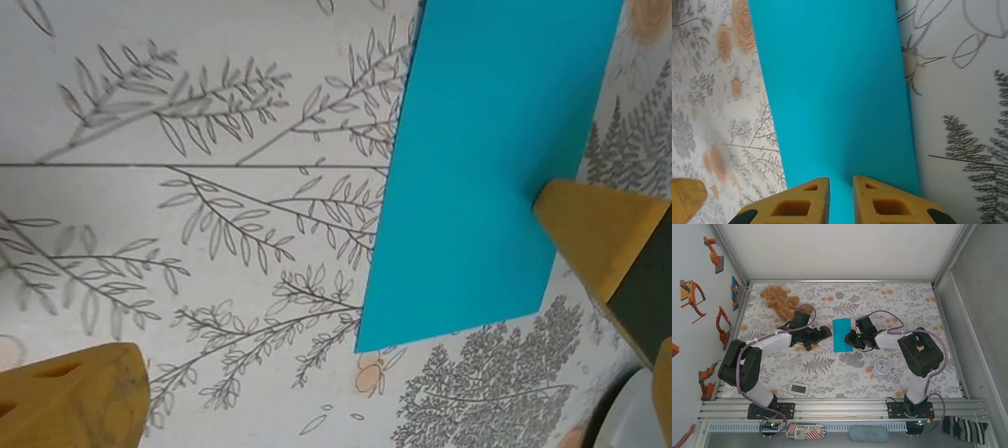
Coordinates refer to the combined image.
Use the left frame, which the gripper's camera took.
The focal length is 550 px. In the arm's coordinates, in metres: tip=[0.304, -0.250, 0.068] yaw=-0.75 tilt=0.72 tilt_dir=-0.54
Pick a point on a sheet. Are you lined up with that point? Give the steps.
Sheet: pixel (519, 80)
Going straight down, the gripper lands at: (246, 251)
Error right in the image ≈ 0.104 m
Error up in the image ≈ 0.031 m
Image right, in the arm's axes = (cos(yaw), sin(yaw)) = (cos(-0.75), sin(-0.75)) = (0.732, -0.682)
Image up, in the arm's axes = (-sin(yaw), cos(yaw)) = (0.682, 0.732)
Move = error right × image right + error up × image up = 0.104 × (0.732, -0.682) + 0.031 × (0.682, 0.732) = (0.097, -0.048) m
Goal = tip + move = (0.304, -0.250) + (0.097, -0.048) = (0.401, -0.298) m
Length of the move = √(0.097² + (-0.048)²) = 0.108 m
Lined up (within 0.02 m)? 0.108 ≥ 0.02, so no
